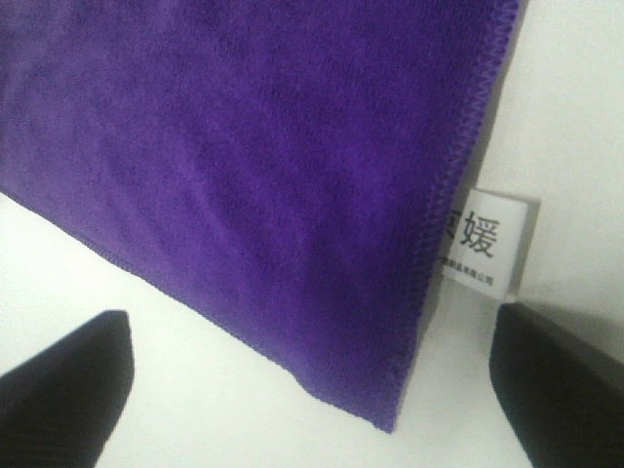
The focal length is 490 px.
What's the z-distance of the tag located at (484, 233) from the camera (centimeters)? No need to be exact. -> About 11 cm from the camera.
